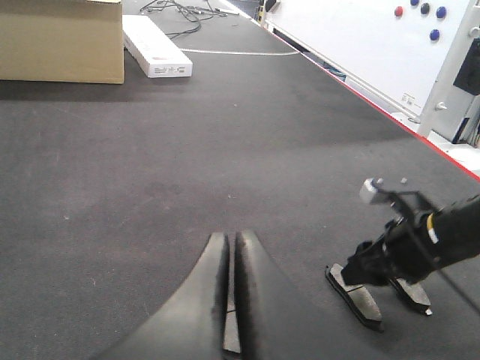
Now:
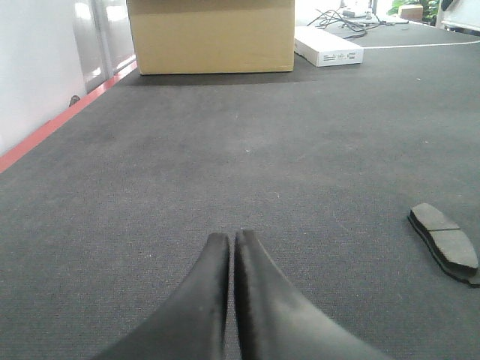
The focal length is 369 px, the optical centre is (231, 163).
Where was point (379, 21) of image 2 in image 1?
[213, 9]
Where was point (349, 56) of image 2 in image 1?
[178, 70]
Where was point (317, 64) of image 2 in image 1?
[149, 75]
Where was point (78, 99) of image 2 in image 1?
out of view
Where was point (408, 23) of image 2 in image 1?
[238, 16]
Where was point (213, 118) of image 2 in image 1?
[29, 163]
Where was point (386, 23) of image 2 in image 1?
[220, 13]
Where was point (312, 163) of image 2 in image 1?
[131, 232]
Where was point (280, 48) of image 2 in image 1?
[108, 60]
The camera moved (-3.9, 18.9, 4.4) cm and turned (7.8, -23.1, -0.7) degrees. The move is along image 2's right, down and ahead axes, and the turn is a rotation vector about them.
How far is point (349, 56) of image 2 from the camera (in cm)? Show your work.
In image 1: (178, 70)
Lens distortion: small
Corrected for the turn = (178, 70) rotated by (-7.8, 23.1, 0.7) degrees = (330, 121)
Disparity in y = 121 - 56 = 65 px
Pixels from centre = 121 - 163 = -42 px
Depth = (focal length * move down - pixels from centre * move ahead) / disparity = (369 * 18.9 - (-42) * 4.4) / 65 = (6974.1 - (-184.8)) / 65 = 7158.9 / 65 = 110.1 cm
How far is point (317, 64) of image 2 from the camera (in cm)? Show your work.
In image 1: (149, 75)
Lens distortion: small
Corrected for the turn = (149, 75) rotated by (-7.8, 23.1, 0.7) degrees = (301, 128)
Disparity in y = 128 - 64 = 64 px
Pixels from centre = 128 - 163 = -35 px
Depth = (focal length * move down - pixels from centre * move ahead) / disparity = (369 * 18.9 - (-35) * 4.4) / 64 = (6974.1 - (-154)) / 64 = 7128.1 / 64 = 111.4 cm
